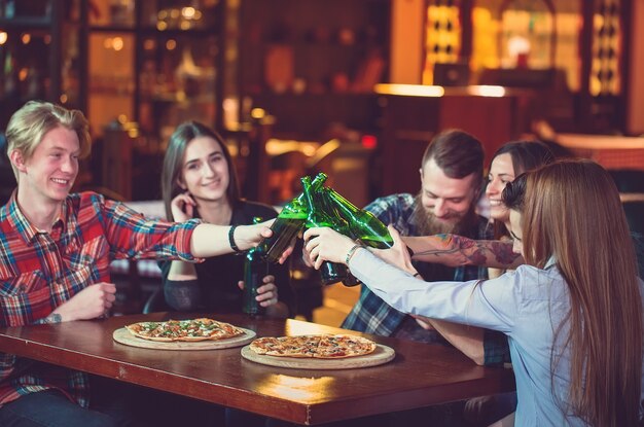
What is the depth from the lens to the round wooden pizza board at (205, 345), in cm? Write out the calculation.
Opposite edges: (111, 337), (254, 339)
Real size across the line of sight ~ 34.4 cm
Apparent size = sqrt((254 - 111)**2 + (339 - 337)**2) = 143 px
Focal length ~ 1110 px
Depth = focal length * real size / apparent size = 1110 * 34.4 / 143 = 267.0 cm
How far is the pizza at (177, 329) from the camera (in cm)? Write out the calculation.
Opposite edges: (132, 334), (240, 327)
Real size across the line of sight ~ 27.3 cm
Apparent size = sqrt((240 - 132)**2 + (334 - 327)**2) = 108 px
Depth = focal length * real size / apparent size = 1110 * 27.3 / 108 = 280.6 cm
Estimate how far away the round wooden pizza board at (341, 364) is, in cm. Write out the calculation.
Opposite edges: (240, 355), (395, 355)
Real size across the line of sight ~ 35.0 cm
Apparent size = 395 - 240 = 155 px
Depth = focal length * real size / apparent size = 1110 * 35.0 / 155 = 250.6 cm
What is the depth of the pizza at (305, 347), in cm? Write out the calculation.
Opposite edges: (249, 346), (376, 346)
Real size across the line of sight ~ 30.2 cm
Apparent size = 376 - 249 = 127 px
Depth = focal length * real size / apparent size = 1110 * 30.2 / 127 = 264.0 cm
